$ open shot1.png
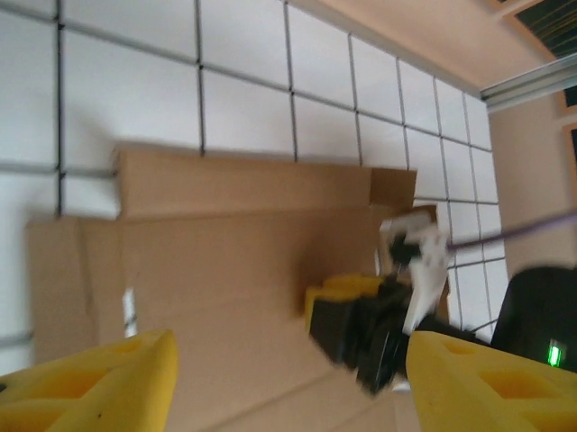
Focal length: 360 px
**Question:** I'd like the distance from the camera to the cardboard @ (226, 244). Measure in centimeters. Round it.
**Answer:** 29

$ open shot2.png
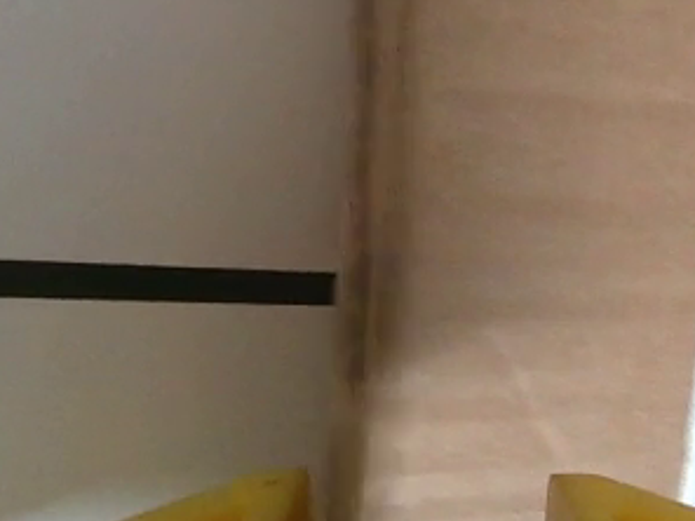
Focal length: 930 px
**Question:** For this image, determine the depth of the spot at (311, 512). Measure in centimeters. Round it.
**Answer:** 9

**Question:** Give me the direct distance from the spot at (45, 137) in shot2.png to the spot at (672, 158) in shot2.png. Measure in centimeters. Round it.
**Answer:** 8

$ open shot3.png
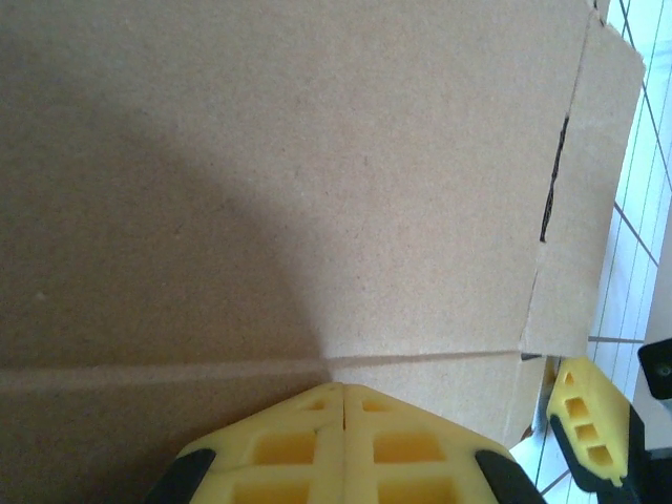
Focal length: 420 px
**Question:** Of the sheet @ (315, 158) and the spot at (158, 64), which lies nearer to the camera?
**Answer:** spot at (158, 64)

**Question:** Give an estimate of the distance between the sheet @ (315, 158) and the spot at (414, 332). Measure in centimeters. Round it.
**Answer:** 6

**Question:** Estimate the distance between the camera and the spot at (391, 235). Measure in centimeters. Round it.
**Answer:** 11

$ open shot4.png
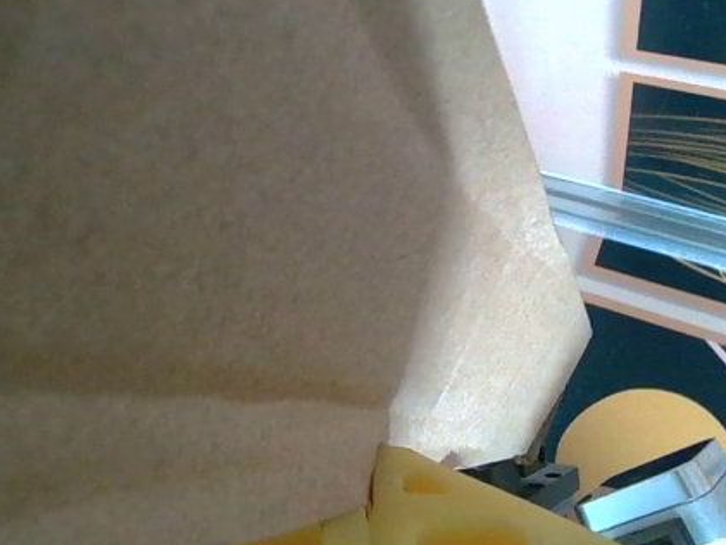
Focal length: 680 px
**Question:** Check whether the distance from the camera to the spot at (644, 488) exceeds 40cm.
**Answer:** Nope

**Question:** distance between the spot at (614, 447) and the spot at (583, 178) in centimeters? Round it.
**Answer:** 28

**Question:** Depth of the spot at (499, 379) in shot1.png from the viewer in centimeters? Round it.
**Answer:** 7

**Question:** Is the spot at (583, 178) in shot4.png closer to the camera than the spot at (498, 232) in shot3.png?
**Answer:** Nope

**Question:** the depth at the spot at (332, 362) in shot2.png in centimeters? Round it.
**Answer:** 11

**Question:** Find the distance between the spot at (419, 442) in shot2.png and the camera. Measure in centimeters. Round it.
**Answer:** 12

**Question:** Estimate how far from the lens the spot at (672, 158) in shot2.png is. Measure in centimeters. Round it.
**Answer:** 12

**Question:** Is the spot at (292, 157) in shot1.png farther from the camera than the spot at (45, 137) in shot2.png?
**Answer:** Yep

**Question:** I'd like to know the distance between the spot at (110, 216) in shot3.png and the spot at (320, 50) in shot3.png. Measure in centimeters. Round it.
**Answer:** 5

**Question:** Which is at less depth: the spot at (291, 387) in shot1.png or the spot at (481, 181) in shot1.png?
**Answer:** spot at (291, 387) in shot1.png

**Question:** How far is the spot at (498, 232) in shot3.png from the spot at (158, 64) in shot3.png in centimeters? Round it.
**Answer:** 13

